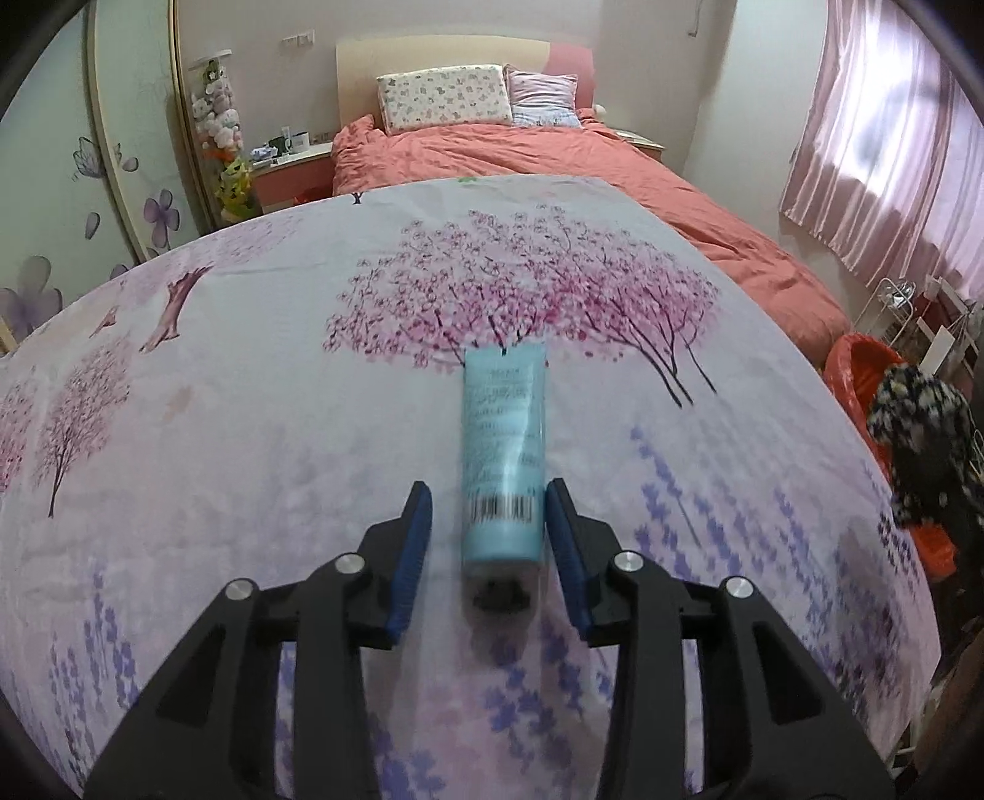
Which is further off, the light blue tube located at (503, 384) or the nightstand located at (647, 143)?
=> the nightstand
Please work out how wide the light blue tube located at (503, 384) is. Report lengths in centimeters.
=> about 2.7 centimeters
